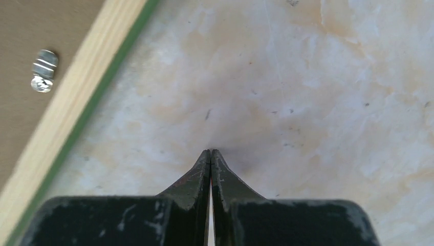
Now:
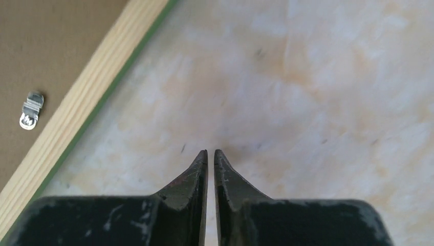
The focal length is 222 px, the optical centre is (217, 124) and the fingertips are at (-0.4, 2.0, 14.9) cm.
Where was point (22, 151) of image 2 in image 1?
[37, 117]
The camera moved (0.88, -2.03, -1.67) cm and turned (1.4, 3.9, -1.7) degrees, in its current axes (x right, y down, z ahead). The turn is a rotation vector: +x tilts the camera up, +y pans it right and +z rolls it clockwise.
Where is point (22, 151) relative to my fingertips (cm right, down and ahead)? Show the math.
In image 1: (37, 117)
Lens distortion: small
Corrected for the turn = (37, 117) rotated by (-1.4, -3.9, 1.7) degrees = (11, 116)
Parallax in y = 116 - 151 = -35 px
Pixels from centre = 116 - 124 = -8 px
Depth = (focal length · move down - pixels from centre · move ahead) / parallax = (222 · (-2.03) - (-8) · (-1.67)) / (-35) = (-450.66 - 13.36) / (-35) = -464.02 / (-35) = 13.3 cm
Right of the camera = (x - centre x) · depth / focal length = (22 - 217) · 13.3 / 222 = -11.7 cm
Down from the camera = (y - centre y) · depth / focal length = (151 - 124) · 13.3 / 222 = 1.6 cm
From the fingertips = (right, down, depth) - fingertips = (-11.7, 1.6, 13.3) - (-0.4, 2.0, 14.9) = (-11.3, -0.4, -1.6) cm
Between the fingers? no
